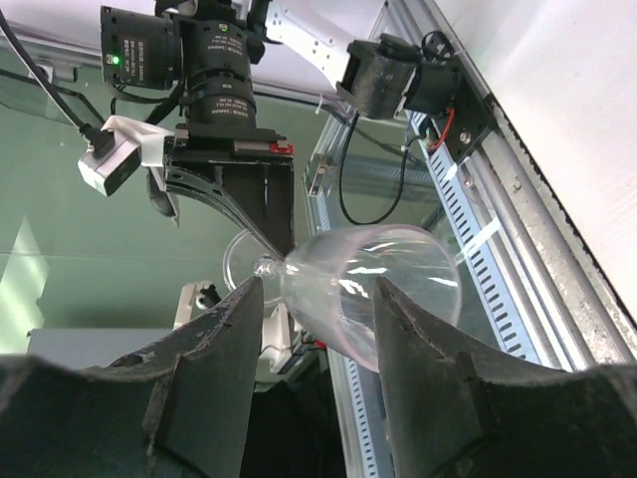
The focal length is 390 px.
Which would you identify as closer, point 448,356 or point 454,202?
point 448,356

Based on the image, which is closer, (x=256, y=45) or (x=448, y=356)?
(x=448, y=356)

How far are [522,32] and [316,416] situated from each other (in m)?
0.96

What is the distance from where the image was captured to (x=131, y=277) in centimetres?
163.7

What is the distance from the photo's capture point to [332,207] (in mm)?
925

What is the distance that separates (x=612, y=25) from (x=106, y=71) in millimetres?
417

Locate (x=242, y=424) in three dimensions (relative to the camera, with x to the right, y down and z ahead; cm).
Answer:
(-2.2, 5.2, 10.7)

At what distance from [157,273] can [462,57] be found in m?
1.50

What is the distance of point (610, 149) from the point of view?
31.8 cm

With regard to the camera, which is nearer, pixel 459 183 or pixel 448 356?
pixel 448 356

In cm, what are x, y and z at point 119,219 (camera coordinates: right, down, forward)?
(-70.6, -6.7, 135.1)

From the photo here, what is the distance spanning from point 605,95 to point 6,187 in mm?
1428

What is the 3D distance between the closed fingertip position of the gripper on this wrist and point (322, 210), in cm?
78.4

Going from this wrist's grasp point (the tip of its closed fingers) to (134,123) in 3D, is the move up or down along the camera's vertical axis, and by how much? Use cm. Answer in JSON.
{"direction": "up", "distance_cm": 10.5}

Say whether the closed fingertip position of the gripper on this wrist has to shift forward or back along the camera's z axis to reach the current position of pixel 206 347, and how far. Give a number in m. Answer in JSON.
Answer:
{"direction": "back", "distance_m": 0.068}

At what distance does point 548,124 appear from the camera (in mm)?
374

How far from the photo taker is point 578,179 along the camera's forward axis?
34.2 cm

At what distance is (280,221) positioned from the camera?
32.1 cm

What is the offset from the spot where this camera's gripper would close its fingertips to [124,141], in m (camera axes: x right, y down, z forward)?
(-0.148, -0.091, 0.144)

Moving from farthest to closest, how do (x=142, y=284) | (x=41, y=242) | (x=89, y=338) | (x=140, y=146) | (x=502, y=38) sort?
(x=89, y=338), (x=142, y=284), (x=41, y=242), (x=502, y=38), (x=140, y=146)

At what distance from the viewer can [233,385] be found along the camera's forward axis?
3.76 inches

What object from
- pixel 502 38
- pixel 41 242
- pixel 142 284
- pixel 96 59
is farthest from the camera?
pixel 142 284

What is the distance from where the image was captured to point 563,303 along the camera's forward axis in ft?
1.14

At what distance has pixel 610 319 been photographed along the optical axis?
12.14 inches

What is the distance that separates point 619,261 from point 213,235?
4.588 ft

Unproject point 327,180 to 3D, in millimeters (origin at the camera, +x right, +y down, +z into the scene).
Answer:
(15, -141, 948)

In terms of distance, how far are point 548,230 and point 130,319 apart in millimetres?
1938
